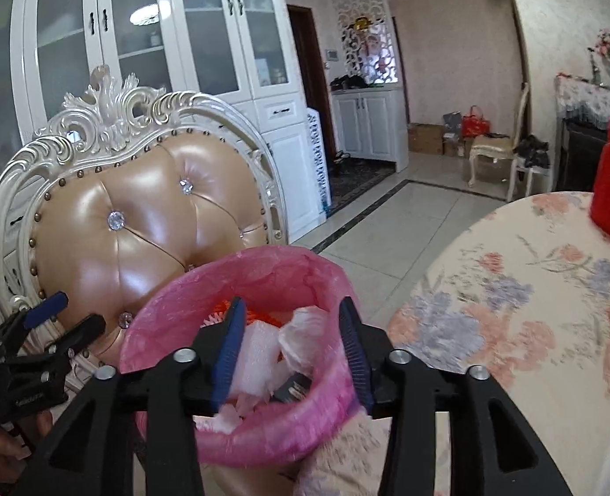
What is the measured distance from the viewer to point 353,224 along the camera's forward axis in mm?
2059

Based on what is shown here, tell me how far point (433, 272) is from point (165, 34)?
57.33 inches

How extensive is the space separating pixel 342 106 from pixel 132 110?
3.089m

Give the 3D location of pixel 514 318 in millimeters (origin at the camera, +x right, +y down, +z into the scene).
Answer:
(233, 79, 228)

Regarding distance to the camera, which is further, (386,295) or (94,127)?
(386,295)

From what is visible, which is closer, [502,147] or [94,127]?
[94,127]

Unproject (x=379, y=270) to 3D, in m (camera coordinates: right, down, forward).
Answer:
(0.437, 0.133, 1.545)

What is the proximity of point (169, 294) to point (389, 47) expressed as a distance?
338.6cm

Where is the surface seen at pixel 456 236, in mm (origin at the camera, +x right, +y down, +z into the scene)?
(1062, -74, 1700)

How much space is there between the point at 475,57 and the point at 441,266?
3.911 meters

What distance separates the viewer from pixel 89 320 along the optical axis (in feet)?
0.461

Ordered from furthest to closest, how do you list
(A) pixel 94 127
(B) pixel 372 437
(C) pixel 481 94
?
(C) pixel 481 94
(A) pixel 94 127
(B) pixel 372 437

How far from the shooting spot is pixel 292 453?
161 millimetres

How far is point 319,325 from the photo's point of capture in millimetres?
257

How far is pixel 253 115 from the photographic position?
141.5 cm

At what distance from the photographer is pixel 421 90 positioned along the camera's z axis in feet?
10.698

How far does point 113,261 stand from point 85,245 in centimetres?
4.3

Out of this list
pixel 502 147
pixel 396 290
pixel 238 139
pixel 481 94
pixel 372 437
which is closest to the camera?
pixel 372 437

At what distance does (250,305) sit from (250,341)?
0.089m

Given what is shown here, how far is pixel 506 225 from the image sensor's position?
0.377 m

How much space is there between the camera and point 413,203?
7.253ft

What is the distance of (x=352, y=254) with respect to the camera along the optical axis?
5.683 ft

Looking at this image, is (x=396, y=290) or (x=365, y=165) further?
(x=365, y=165)
